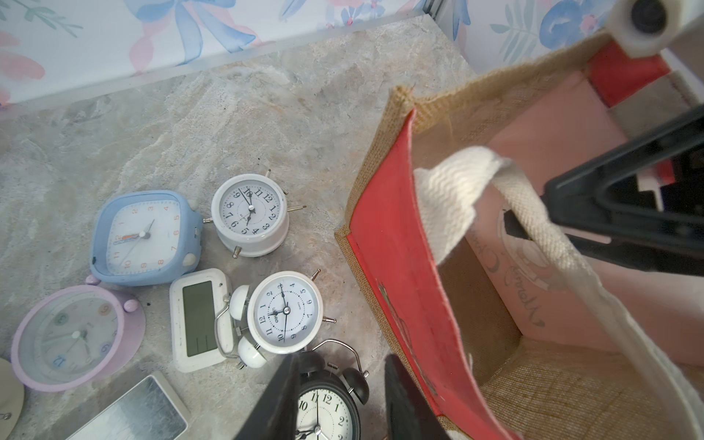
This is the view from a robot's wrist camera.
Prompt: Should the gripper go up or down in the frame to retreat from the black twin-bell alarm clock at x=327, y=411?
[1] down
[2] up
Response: 2

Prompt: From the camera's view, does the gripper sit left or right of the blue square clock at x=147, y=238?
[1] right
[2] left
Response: 1

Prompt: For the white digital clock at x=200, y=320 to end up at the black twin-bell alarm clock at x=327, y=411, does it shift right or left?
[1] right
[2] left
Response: 1

